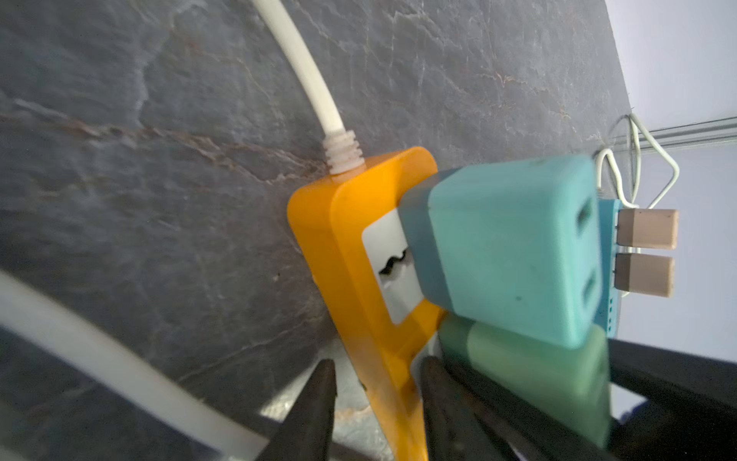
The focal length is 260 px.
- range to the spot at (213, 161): 3.1 inches
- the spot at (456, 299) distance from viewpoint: 3.3 inches
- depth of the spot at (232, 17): 3.2 inches
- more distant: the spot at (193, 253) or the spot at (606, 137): the spot at (606, 137)
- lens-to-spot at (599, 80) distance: 13.6 inches
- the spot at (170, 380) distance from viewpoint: 3.0 inches
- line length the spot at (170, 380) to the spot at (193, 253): 1.4 inches
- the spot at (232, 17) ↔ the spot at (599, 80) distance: 17.8 inches
